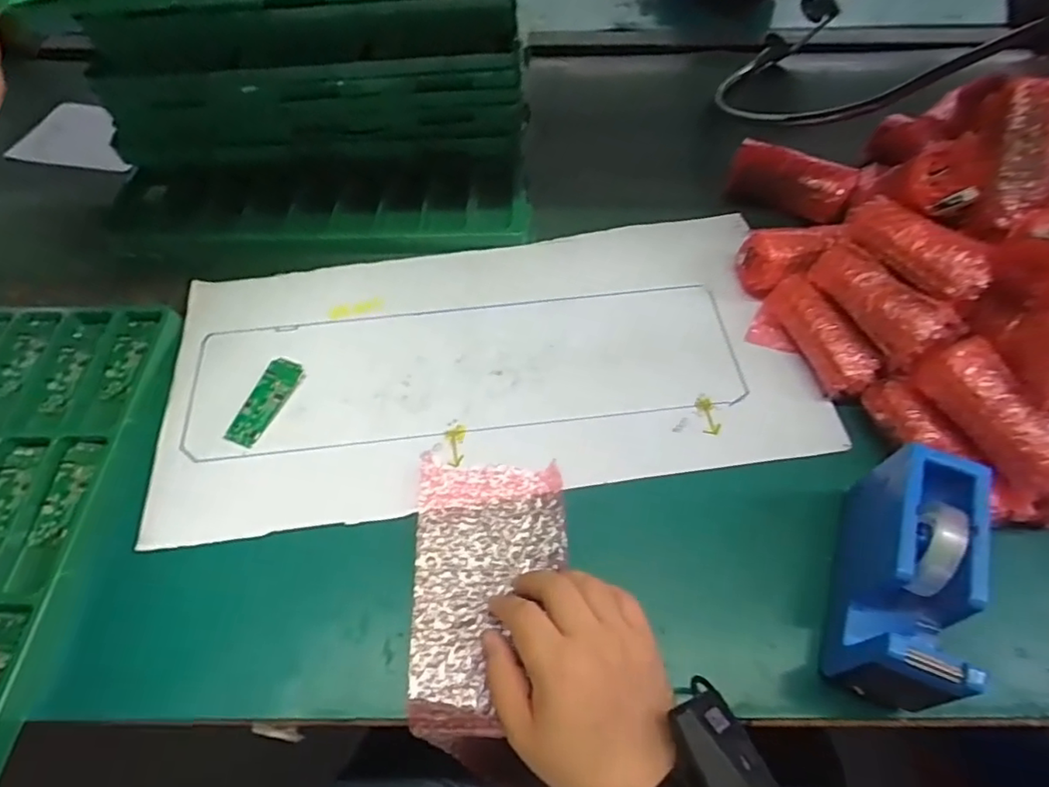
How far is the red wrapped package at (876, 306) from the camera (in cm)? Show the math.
Edges: (834, 243), (929, 347)
Physical size ~ 10.4 cm
Apparent size = sqrt((929 - 834)**2 + (347 - 243)**2) = 141 px
Focal length ~ 600 px
Distance from the camera = focal length * physical size / apparent size = 600 * 10.4 / 141 = 44.3 cm
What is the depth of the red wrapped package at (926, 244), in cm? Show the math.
Edges: (846, 217), (989, 284)
Physical size ~ 11.3 cm
Apparent size = sqrt((989 - 846)**2 + (284 - 217)**2) = 158 px
Distance from the camera = focal length * physical size / apparent size = 600 * 11.3 / 158 = 42.9 cm
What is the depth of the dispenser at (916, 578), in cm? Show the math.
Edges: (913, 443), (903, 710)
Physical size ~ 15.5 cm
Apparent size = sqrt((913 - 903)**2 + (710 - 443)**2) = 267 px
Distance from the camera = focal length * physical size / apparent size = 600 * 15.5 / 267 = 34.8 cm
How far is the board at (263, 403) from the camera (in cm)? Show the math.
Edges: (292, 361), (237, 444)
Physical size ~ 7.7 cm
Apparent size = sqrt((292 - 237)**2 + (444 - 361)**2) = 100 px
Distance from the camera = focal length * physical size / apparent size = 600 * 7.7 / 100 = 46.2 cm
